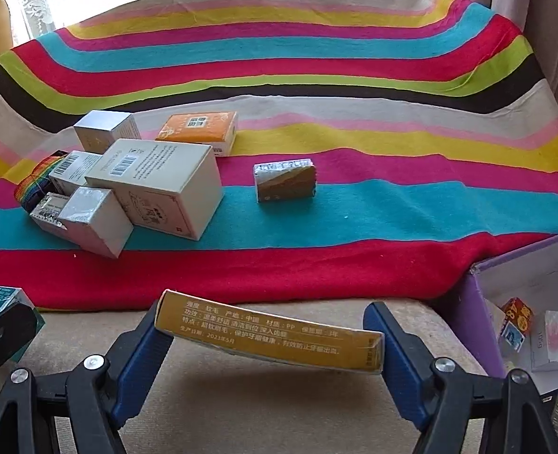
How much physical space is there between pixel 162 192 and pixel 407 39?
1.778 ft

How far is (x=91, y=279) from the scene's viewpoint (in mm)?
185

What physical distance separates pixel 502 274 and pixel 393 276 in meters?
0.13

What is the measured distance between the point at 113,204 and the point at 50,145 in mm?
272

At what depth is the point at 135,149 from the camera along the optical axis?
20.4 centimetres

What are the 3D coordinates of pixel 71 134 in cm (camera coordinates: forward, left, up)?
(33.5, 30.5, 13.7)

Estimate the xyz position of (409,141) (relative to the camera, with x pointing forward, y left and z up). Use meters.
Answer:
(0.285, -0.143, 0.092)

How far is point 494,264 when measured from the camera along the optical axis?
0.18 meters

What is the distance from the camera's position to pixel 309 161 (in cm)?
22.0

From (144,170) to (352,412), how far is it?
0.20 metres

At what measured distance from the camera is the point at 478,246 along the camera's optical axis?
186 millimetres

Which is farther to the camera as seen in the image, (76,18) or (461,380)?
(76,18)

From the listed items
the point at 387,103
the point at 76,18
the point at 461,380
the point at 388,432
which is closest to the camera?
the point at 461,380

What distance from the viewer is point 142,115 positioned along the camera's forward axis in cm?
34.6

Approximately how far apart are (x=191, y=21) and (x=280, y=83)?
0.901 ft

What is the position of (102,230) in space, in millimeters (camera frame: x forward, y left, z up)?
(180, 125, -3)

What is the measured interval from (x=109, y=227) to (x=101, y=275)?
3.8 cm

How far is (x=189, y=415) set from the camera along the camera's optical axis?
12.3cm

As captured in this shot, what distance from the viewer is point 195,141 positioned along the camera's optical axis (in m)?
0.25

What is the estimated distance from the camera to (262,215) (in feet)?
0.73

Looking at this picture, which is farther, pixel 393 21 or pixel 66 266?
pixel 393 21

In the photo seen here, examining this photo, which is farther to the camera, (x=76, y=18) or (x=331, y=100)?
(x=76, y=18)

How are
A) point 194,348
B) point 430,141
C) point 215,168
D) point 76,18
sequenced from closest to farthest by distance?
point 194,348 → point 215,168 → point 430,141 → point 76,18
